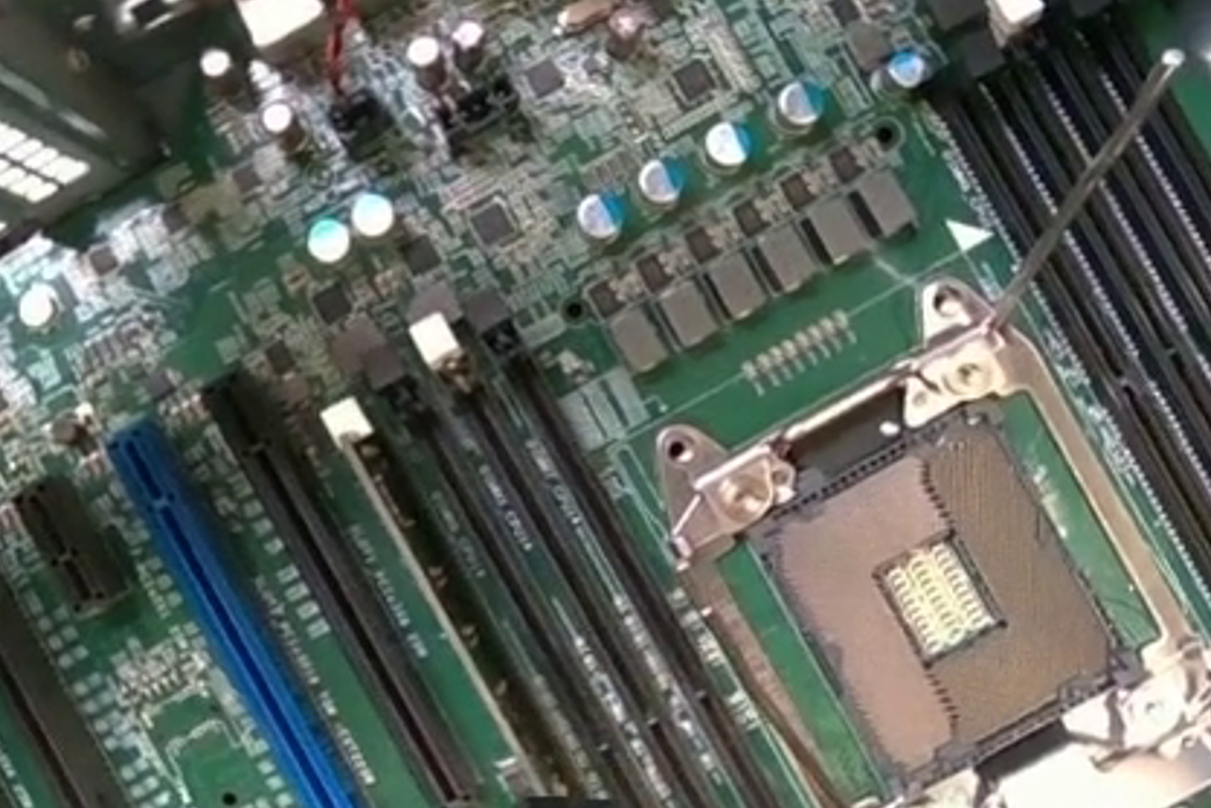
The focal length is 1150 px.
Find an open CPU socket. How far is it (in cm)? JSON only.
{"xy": [948, 603], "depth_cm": 21.2}
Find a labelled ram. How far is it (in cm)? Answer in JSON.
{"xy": [431, 608], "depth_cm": 21.6}
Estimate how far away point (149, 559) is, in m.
0.22
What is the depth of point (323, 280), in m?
0.22
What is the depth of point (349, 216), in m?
0.22
